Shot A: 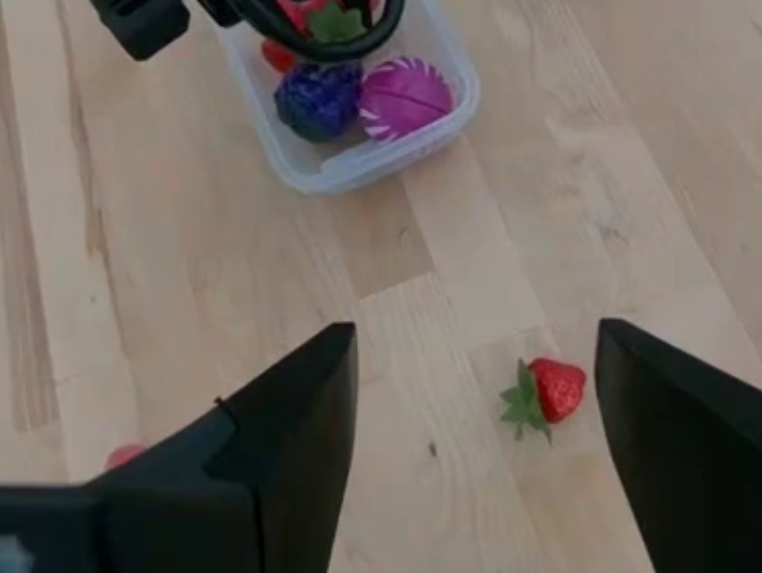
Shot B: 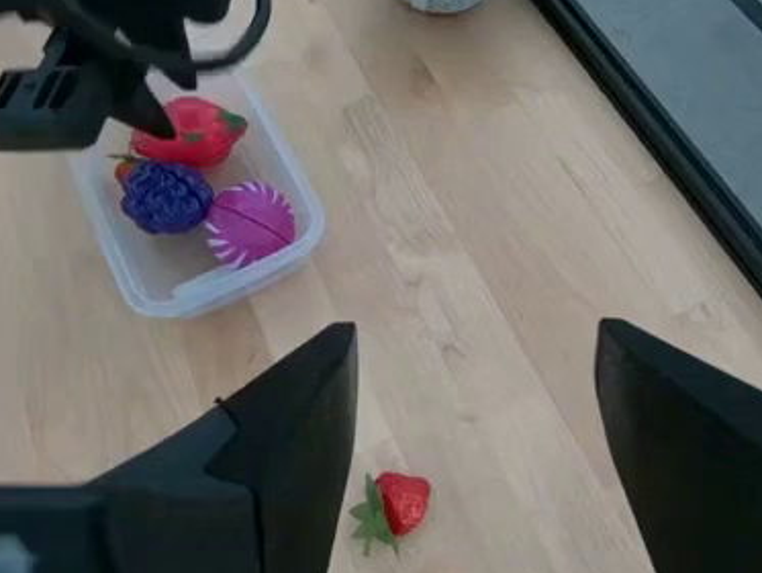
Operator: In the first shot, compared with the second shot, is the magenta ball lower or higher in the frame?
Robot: higher
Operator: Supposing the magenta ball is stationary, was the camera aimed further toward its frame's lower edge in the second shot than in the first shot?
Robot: no
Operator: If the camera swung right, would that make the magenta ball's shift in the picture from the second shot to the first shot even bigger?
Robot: no
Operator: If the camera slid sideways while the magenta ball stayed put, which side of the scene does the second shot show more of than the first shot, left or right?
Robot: right
